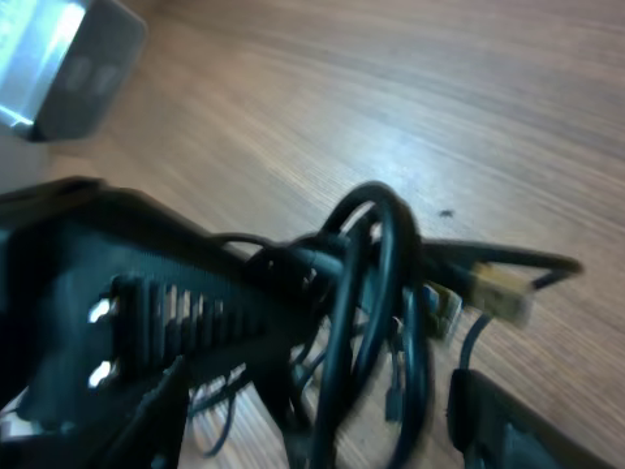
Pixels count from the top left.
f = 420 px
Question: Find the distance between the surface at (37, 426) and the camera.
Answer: about 4.9 inches

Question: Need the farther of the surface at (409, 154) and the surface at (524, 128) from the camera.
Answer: the surface at (409, 154)

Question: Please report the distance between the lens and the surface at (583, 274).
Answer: about 10.8 inches

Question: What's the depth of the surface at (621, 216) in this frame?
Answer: about 10.7 inches

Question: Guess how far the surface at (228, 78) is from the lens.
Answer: about 22.5 inches

